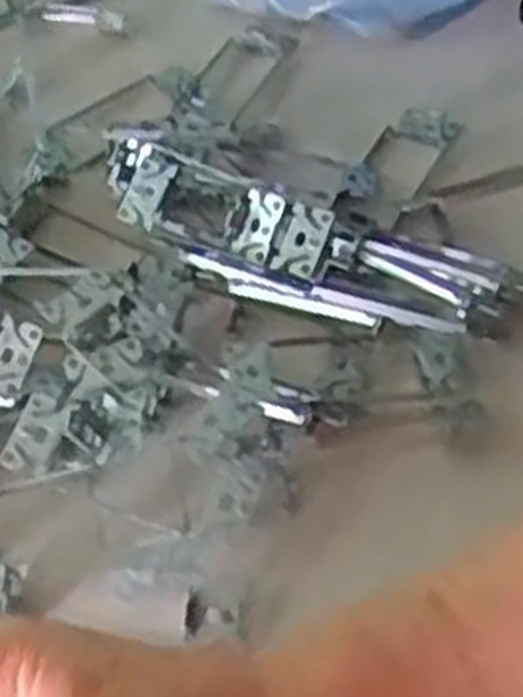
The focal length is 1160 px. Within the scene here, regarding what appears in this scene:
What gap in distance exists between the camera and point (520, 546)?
1.323 ft

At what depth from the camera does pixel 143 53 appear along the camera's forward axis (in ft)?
2.277

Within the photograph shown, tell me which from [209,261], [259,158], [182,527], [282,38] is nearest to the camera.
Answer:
[182,527]

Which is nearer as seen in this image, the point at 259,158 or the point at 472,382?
the point at 472,382

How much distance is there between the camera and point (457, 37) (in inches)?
24.70

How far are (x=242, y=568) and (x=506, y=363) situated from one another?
0.142 metres

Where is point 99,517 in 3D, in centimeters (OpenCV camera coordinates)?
(-6.5, 6.7, 48.8)

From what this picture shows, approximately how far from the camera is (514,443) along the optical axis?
0.495m

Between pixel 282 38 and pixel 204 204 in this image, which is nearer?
pixel 204 204

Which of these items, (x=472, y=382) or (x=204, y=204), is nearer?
(x=472, y=382)

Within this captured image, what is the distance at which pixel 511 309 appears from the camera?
518mm

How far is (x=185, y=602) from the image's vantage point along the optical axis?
1.522ft

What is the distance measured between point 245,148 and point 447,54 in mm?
131

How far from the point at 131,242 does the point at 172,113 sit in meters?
0.089

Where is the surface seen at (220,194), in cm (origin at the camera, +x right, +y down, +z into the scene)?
(-2.1, -7.8, 58.5)

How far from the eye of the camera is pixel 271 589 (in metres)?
0.473

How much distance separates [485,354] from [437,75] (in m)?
0.201

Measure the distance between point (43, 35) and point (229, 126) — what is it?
146 mm

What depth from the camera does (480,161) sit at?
1.976 feet

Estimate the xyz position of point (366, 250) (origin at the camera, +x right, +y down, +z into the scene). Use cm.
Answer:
(4.8, -4.5, 53.2)

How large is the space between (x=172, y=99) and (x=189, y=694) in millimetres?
354

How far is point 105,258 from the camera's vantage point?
580 mm

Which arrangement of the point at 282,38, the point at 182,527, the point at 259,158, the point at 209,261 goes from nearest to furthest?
the point at 182,527, the point at 209,261, the point at 259,158, the point at 282,38
